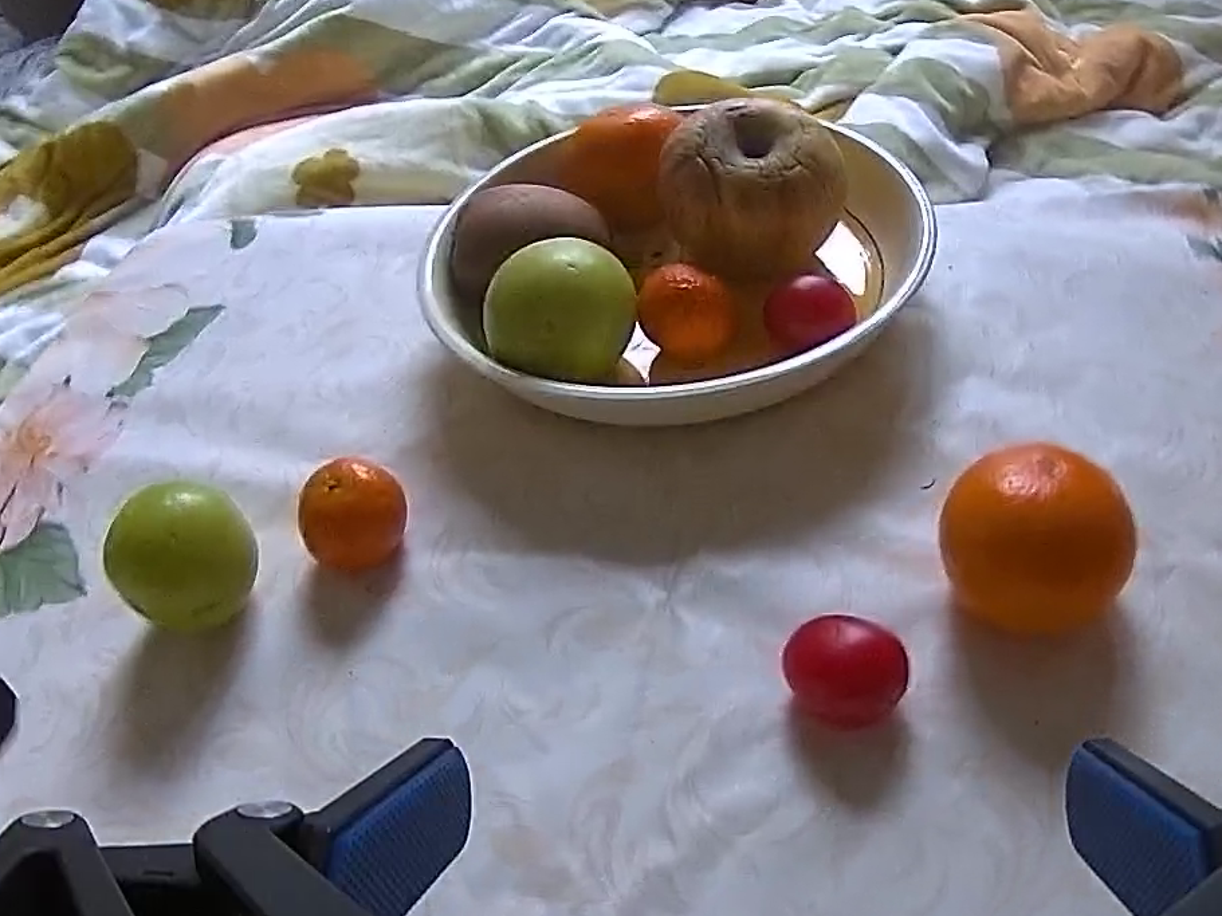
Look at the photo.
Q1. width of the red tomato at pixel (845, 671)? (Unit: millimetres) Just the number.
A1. 34

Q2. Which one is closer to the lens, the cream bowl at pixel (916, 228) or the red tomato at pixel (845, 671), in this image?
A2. red tomato

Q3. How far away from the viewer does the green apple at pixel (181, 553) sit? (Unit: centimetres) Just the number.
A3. 27.0

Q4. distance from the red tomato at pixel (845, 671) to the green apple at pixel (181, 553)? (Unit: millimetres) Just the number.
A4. 202

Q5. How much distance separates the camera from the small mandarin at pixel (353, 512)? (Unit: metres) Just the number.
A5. 0.295

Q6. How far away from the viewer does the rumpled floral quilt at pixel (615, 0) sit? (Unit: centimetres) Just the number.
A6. 100.6

